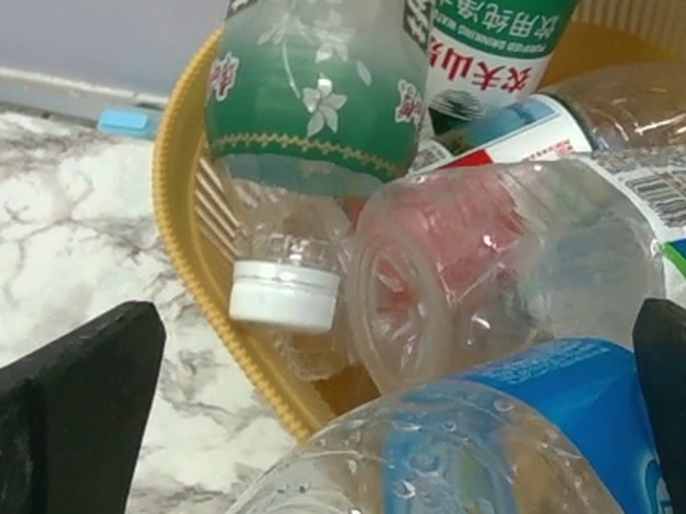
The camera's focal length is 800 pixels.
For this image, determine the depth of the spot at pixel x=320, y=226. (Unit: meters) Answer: 0.221 meters
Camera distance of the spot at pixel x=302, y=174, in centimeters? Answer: 21.3 centimeters
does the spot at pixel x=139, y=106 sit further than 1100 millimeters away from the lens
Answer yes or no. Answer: No
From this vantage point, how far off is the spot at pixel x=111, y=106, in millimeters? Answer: 667 millimeters
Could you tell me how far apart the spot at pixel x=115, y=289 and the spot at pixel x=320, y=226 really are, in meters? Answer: 0.403 meters
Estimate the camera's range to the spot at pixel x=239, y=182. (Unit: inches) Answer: 8.7 inches
